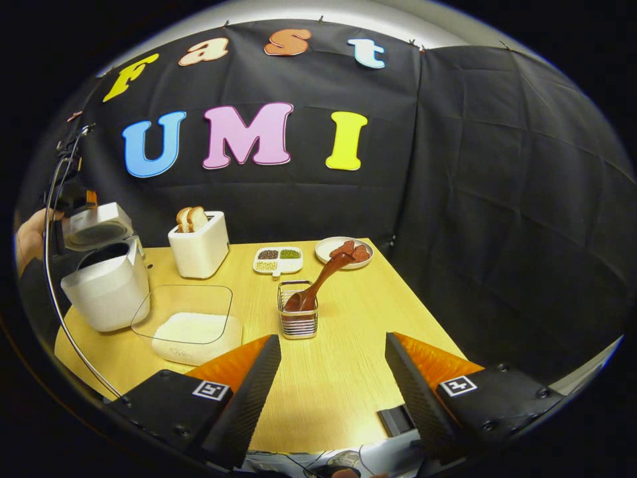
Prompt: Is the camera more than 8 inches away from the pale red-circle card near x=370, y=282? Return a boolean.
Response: Not in this picture.

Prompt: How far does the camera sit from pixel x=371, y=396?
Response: 10.3 inches.

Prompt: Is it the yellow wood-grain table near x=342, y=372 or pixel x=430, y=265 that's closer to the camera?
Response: The yellow wood-grain table near x=342, y=372.

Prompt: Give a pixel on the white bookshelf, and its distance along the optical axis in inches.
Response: Not visible.

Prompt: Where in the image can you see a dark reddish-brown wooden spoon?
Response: x=319, y=282

